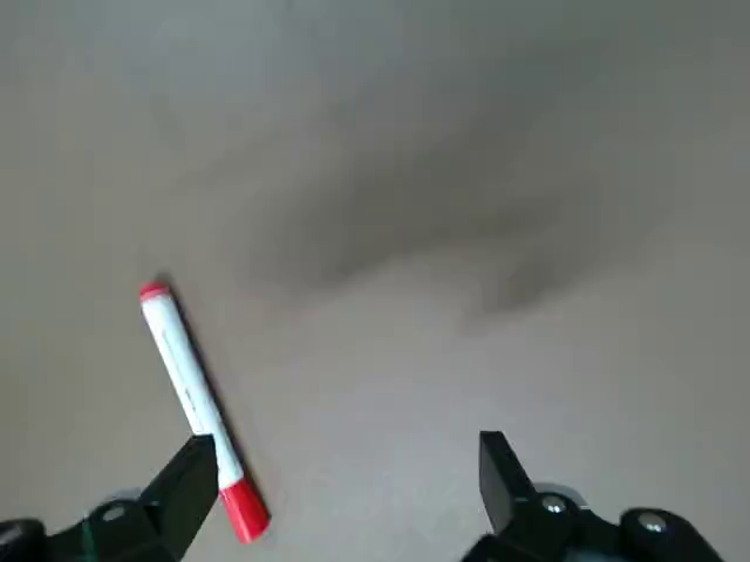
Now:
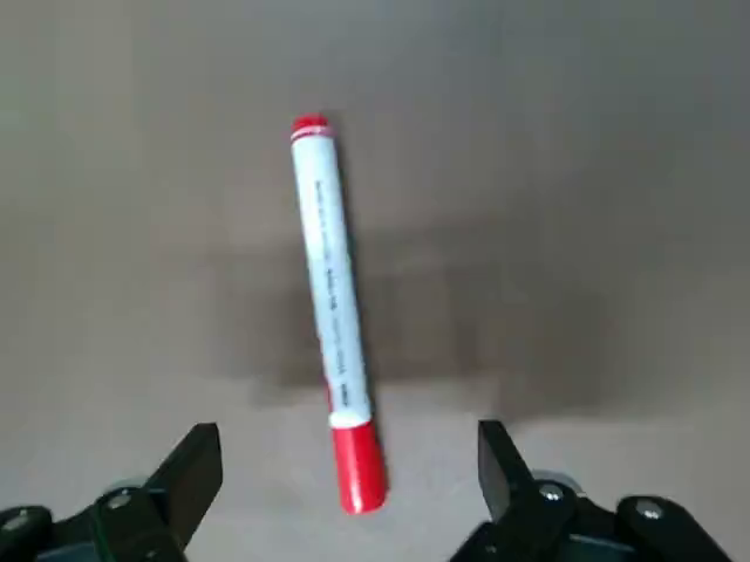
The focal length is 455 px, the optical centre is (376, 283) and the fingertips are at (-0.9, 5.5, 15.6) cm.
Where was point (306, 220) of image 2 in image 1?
[164, 357]
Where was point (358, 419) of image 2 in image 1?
[233, 477]
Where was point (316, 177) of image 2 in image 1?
[162, 327]
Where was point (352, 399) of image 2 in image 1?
[223, 462]
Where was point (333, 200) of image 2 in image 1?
[179, 338]
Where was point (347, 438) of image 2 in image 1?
[229, 492]
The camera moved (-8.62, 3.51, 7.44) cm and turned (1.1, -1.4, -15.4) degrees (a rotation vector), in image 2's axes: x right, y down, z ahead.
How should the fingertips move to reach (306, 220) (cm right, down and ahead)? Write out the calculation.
Same point in image 1: (164, 357)
Lens distortion: small
Without the rotation = (164, 357) rotated by (-1.1, 1.4, 15.4) degrees = (164, 308)
Shift in x = 164 − 306 = -142 px
Pixels from centre = 164 − 376 = -212 px
Depth = (focal length × move right − pixels from centre × move ahead) ÷ shift = (455 × (-8.62) − (-212) × 7.44) ÷ (-142) = (-3922.1 − (-1577.28)) ÷ (-142) = -2344.82 ÷ (-142) = 16.5 cm
Right of the camera = (x − centre x) × depth ÷ focal length = (306 − 376) × 16.5 ÷ 455 = -2.5 cm
Down from the camera = (y − centre y) × depth ÷ focal length = (220 − 283) × 16.5 ÷ 455 = -2.3 cm
Offset = (right, down, depth) − fingertips = (-2.5, -2.3, 16.5) − (-0.9, 5.5, 15.6) = (-1.6, -7.8, 0.9) cm
Between the fingers? no
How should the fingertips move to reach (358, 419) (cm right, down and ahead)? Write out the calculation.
Same point in image 1: (233, 477)
Lens distortion: small
Without the rotation = (233, 477) rotated by (-1.1, 1.4, 15.4) degrees = (197, 442)
Shift in x = 197 − 358 = -161 px
Pixels from centre = 197 − 376 = -179 px
Depth = (focal length × move right − pixels from centre × move ahead) ÷ shift = (455 × (-8.62) − (-179) × 7.44) ÷ (-161) = (-3922.1 − (-1331.76)) ÷ (-161) = -2590.34 ÷ (-161) = 16.1 cm
Right of the camera = (x − centre x) × depth ÷ focal length = (358 − 376) × 16.1 ÷ 455 = -0.6 cm
Down from the camera = (y − centre y) × depth ÷ focal length = (419 − 283) × 16.1 ÷ 455 = 4.8 cm
Offset = (right, down, depth) − fingertips = (-0.6, 4.8, 16.1) − (-0.9, 5.5, 15.6) = (0.3, -0.7, 0.5) cm
Between the fingers? maybe
